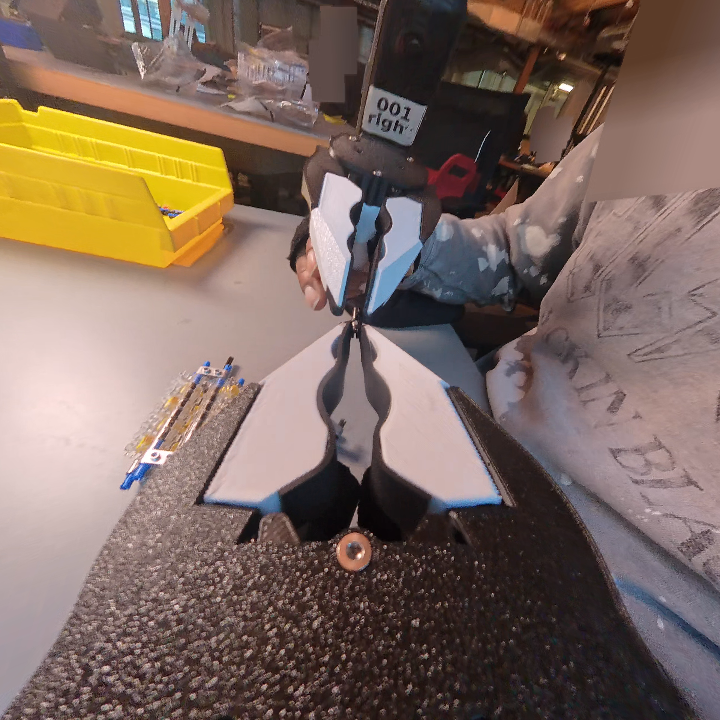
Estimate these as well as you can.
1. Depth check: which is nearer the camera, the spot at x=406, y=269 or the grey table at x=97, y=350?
The spot at x=406, y=269
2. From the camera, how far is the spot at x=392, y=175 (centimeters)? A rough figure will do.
Roughly 20 cm
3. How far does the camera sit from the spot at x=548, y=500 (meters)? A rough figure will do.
Roughly 0.06 m
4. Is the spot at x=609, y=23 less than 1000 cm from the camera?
Yes
